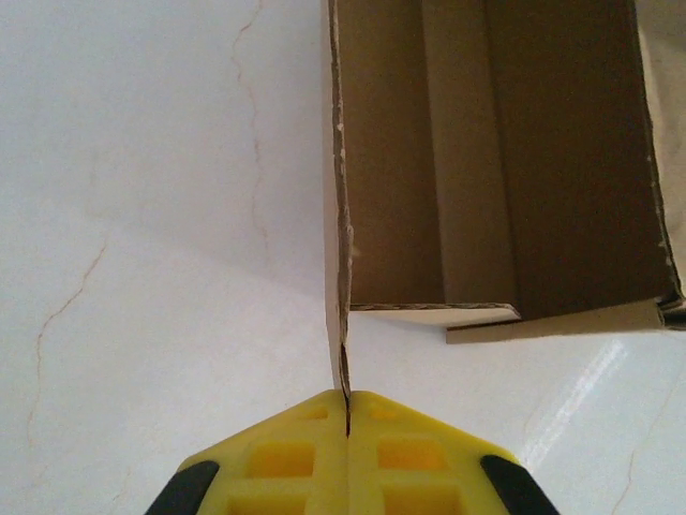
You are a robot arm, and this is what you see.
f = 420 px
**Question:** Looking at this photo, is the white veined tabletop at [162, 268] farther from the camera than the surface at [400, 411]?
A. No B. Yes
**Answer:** B.

